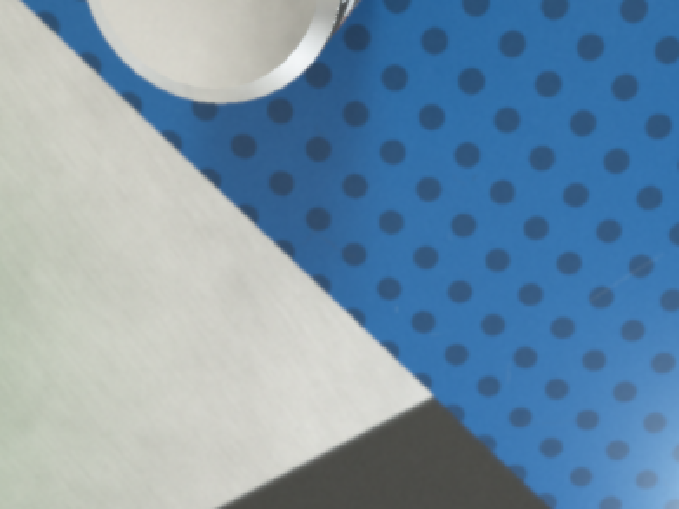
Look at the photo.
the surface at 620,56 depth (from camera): 12 inches
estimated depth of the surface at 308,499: 53 inches
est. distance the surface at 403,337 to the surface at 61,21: 7 inches
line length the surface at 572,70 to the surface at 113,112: 7 inches
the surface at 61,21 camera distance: 13 inches
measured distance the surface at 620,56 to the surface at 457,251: 4 inches
